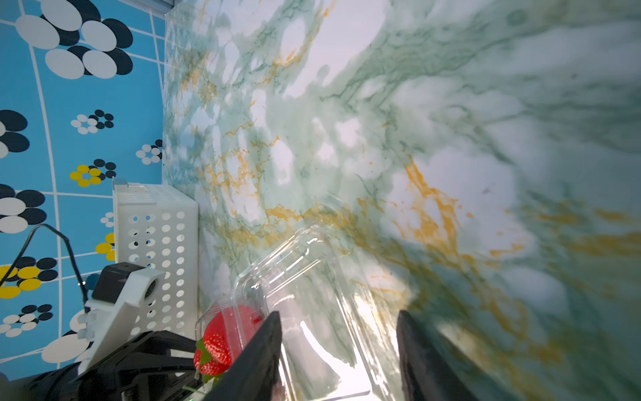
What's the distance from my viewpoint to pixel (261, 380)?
0.074 m.
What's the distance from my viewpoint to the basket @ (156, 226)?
0.271 m.
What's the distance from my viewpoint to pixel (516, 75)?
0.068 m.
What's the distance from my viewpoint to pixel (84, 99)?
0.449 m.
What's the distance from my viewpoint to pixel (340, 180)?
0.118 m.
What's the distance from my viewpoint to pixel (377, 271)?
0.103 m.
